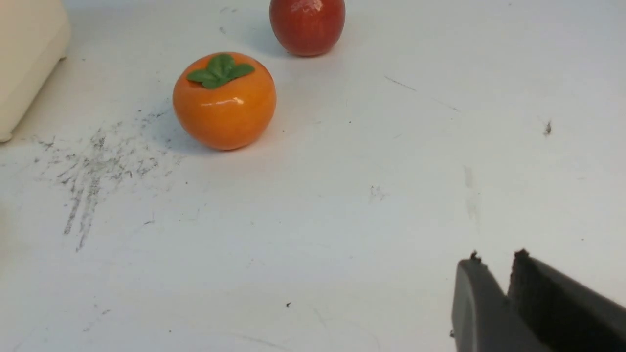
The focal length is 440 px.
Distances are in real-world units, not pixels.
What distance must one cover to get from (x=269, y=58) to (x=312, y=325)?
12.99 inches

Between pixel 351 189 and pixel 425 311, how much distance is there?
0.11m

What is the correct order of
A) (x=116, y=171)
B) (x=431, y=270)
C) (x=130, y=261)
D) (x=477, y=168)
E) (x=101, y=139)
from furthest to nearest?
(x=101, y=139), (x=116, y=171), (x=477, y=168), (x=130, y=261), (x=431, y=270)

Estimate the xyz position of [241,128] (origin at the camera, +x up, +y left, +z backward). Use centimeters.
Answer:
(4.3, 6.3, -34.4)

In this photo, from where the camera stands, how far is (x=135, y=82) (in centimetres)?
48.0

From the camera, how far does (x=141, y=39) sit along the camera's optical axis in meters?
0.56

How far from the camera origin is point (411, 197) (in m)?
0.31

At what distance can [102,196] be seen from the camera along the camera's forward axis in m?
0.35

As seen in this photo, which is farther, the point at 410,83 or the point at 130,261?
the point at 410,83

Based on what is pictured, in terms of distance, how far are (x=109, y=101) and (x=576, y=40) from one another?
0.48 meters

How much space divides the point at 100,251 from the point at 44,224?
0.06 meters

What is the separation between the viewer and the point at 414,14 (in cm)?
53.3

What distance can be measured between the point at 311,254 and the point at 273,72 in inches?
9.77

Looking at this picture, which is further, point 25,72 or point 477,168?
point 25,72

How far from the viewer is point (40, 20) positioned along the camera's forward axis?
46.0 cm

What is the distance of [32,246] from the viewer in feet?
1.03

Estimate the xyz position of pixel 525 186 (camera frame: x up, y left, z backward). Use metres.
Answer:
(-0.002, -0.140, -0.308)

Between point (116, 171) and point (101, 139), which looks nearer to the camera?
point (116, 171)

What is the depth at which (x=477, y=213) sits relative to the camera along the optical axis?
0.966ft

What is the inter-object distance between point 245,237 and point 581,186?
0.23 meters

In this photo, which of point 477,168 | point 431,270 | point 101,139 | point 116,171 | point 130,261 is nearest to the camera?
point 431,270

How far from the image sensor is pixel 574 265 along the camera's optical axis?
0.850 ft

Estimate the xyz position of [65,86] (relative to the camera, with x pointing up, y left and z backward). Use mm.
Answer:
(107, 282, -489)
